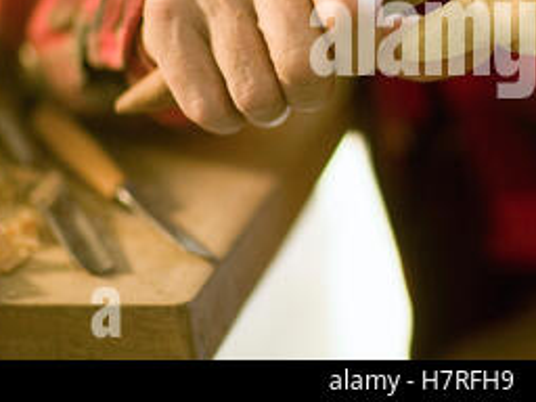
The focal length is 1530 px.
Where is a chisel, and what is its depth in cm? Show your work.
Pixel: (101, 170)
Endpoints: (34, 109), (214, 262)
Size in the image = √((214 - 34)² + (262 - 109)²) = 236 px
Actual size ≈ 14.7 cm
Depth = focal length × actual size / size in the image = 1530 × 14.7 / 236 = 95.3 cm
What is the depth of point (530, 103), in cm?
105.1
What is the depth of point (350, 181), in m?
1.138
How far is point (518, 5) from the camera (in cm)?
70.9
